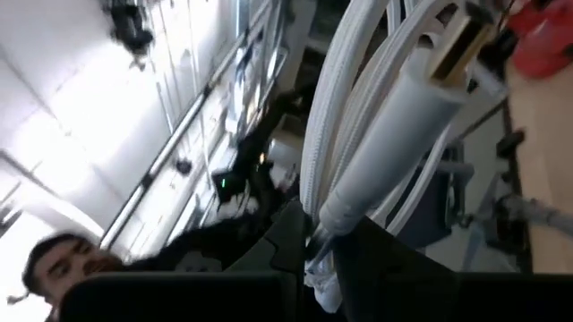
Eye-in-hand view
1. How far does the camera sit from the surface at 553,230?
About 39 cm.
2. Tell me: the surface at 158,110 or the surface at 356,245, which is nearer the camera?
It looks like the surface at 356,245 is nearer.
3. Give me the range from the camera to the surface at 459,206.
Somewhere near 132 cm.
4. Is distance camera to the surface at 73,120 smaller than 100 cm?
No.
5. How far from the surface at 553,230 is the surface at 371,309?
Roughly 48 cm in a straight line.
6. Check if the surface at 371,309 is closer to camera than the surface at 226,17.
Yes.
